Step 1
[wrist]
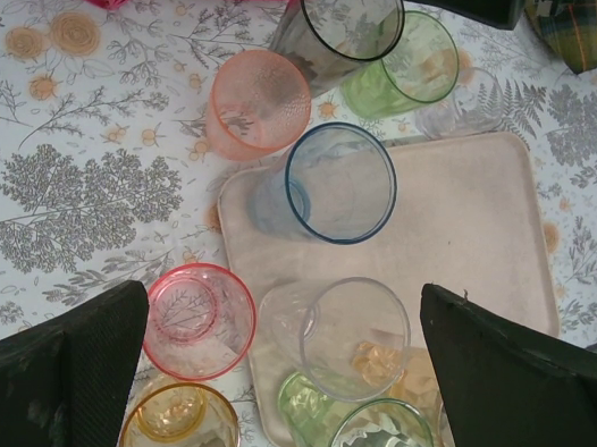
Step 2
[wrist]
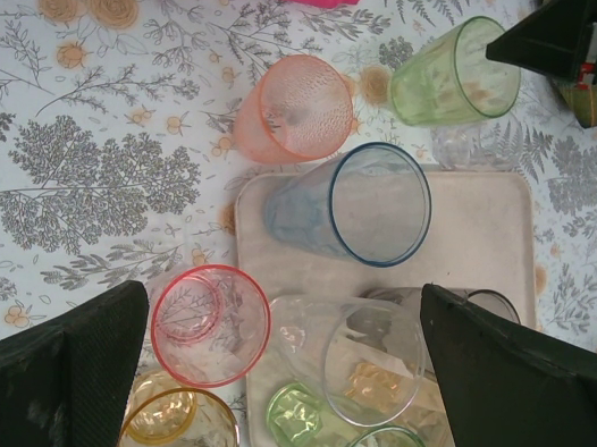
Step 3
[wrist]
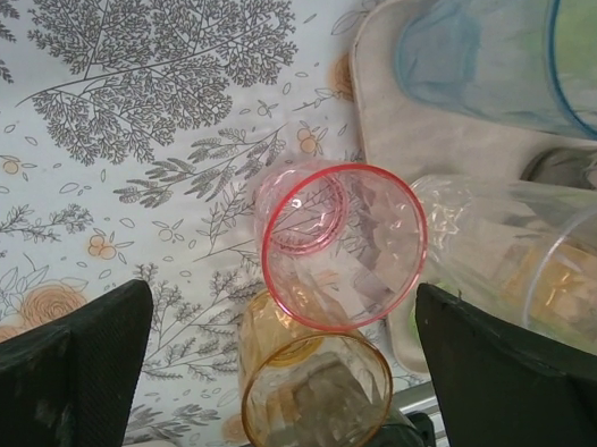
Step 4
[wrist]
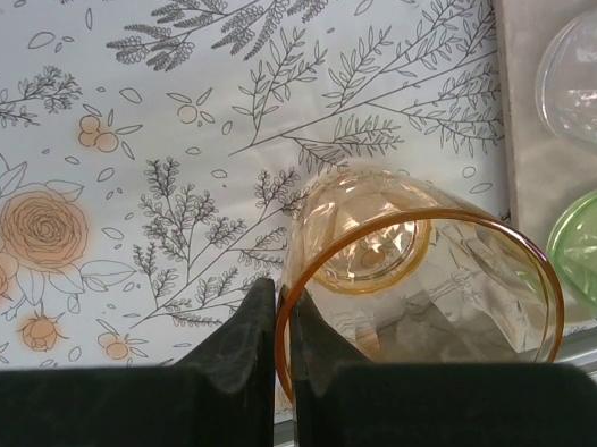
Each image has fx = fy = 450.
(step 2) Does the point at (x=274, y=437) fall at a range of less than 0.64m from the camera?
Yes

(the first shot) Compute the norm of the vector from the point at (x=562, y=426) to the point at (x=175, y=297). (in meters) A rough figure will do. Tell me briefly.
It's about 0.35m.

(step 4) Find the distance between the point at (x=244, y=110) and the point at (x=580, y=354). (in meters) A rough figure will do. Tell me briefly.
0.24m or so.

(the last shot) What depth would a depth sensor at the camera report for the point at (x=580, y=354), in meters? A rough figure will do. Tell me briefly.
It's roughly 0.27m from the lens.

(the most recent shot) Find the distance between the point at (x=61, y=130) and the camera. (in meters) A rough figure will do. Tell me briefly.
0.18m.

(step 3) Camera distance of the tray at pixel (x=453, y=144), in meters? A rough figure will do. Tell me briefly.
About 0.31m.

